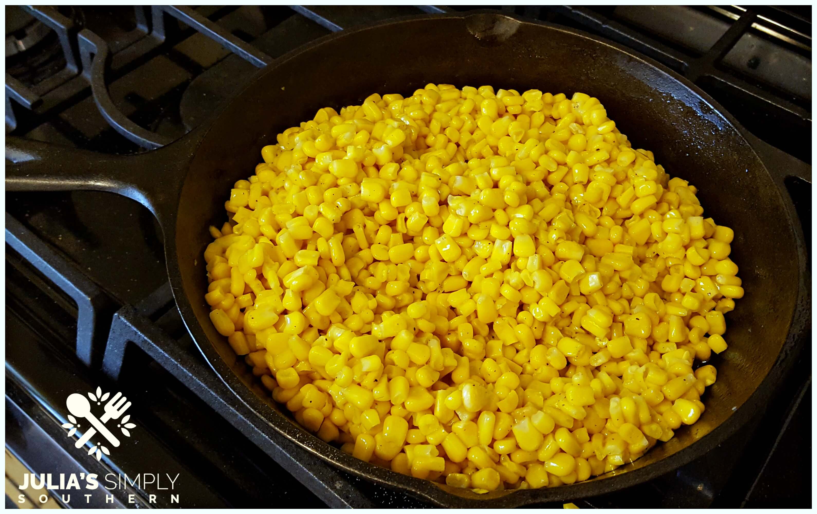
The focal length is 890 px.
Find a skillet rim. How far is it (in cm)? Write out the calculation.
Pixel: (519, 494)
Endpoints: (181, 308), (798, 337)
Size in pixels = √((798 - 181)² + (337 - 308)²) = 618 px
Real size ≈ 22.7 cm
Distance = focal length × real size / size in pixels = 890 × 22.7 / 618 = 32.7 cm
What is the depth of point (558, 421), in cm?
35.9
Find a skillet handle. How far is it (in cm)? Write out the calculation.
Pixel: (100, 172)
Endpoints: (6, 163), (182, 181)
Size in pixels = √((182 - 6)² + (181 - 163)²) = 177 px
Real size ≈ 7.6 cm
Distance = focal length × real size / size in pixels = 890 × 7.6 / 177 = 38.2 cm
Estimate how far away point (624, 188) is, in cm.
41.8
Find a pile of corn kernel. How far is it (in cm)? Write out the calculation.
Pixel: (475, 284)
Endpoints: (209, 248), (724, 325)
Size in pixels = √((724 - 209)² + (325 - 248)²) = 521 px
Real size ≈ 22.7 cm
Distance = focal length × real size / size in pixels = 890 × 22.7 / 521 = 38.8 cm
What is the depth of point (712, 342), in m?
0.394
